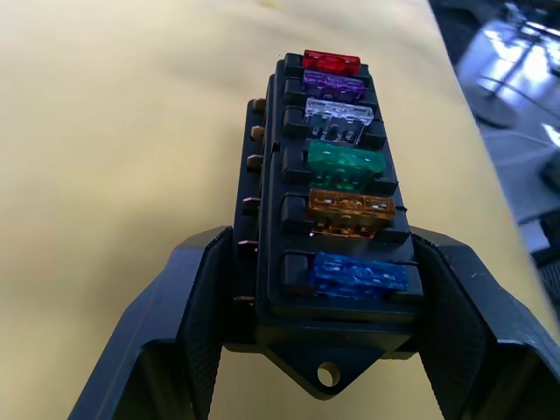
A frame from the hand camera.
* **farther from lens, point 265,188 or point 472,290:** Point 265,188.
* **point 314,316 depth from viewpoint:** 71 millimetres.
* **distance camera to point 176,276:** 66 millimetres.
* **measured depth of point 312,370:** 78 millimetres.
